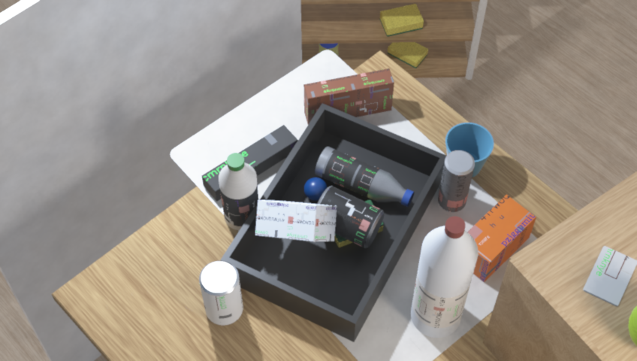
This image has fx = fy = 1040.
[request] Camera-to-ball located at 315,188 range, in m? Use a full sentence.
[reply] The z-distance from the camera to the ball located at 315,188 is 1.91 m.
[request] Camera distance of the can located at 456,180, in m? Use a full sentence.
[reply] From the viewpoint of this photo, the can located at 456,180 is 1.84 m away.
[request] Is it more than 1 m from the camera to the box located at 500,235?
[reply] Yes
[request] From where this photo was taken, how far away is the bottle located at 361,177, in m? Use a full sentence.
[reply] The distance from the camera to the bottle located at 361,177 comes out to 1.91 m.
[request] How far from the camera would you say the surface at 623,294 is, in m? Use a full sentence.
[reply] From where the picture was taken, the surface at 623,294 is about 1.51 m away.
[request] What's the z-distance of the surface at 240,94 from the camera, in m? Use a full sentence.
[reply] The surface at 240,94 has a depth from the camera of 2.38 m.
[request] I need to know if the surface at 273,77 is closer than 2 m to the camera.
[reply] No
